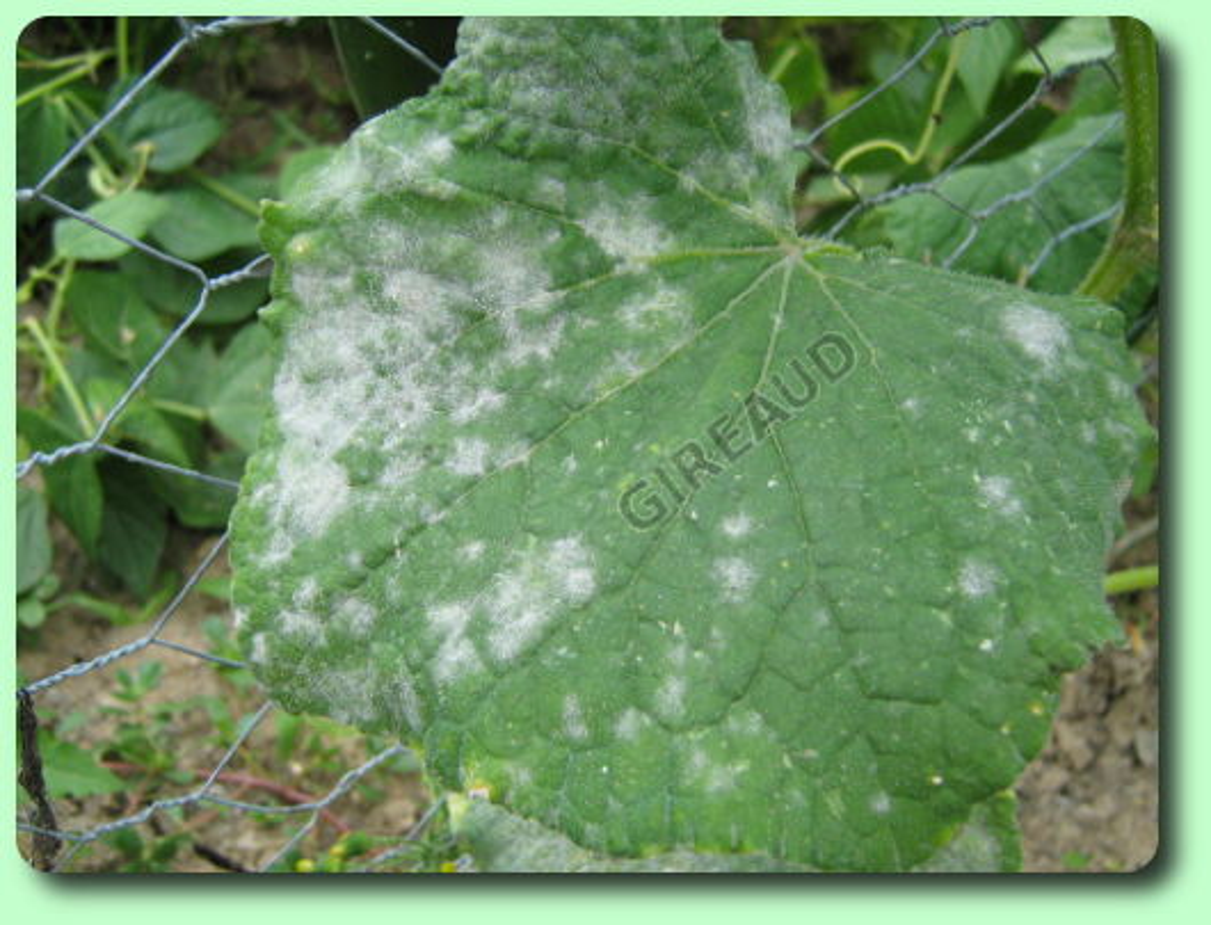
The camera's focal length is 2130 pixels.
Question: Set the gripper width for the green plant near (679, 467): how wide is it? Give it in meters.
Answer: 0.163 m wide.

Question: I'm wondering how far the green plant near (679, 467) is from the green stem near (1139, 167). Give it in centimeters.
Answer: The distance is about 11.5 cm.

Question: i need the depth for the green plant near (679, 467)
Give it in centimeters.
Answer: The green plant near (679, 467) sits about 36.4 cm away.

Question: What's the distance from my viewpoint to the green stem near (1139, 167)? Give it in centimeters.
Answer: I'd say 40.8 cm.

